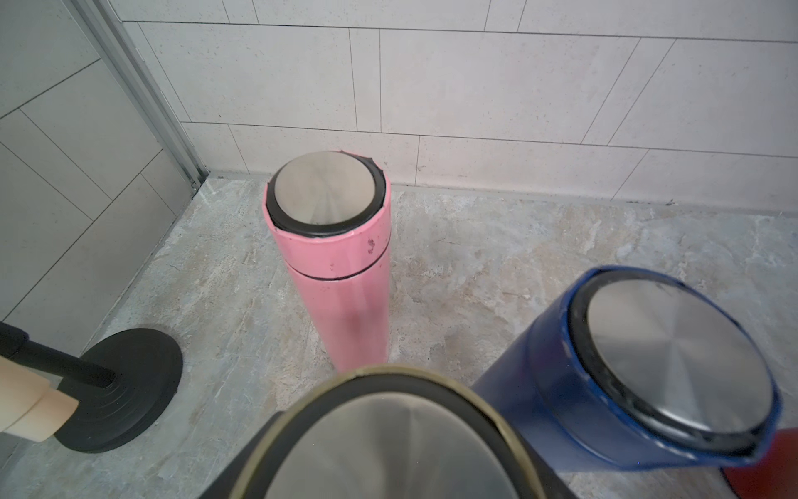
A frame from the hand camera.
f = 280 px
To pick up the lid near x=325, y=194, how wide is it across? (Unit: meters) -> roughly 0.055 m
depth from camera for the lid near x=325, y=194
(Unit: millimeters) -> It's roughly 131 mm from the lens.
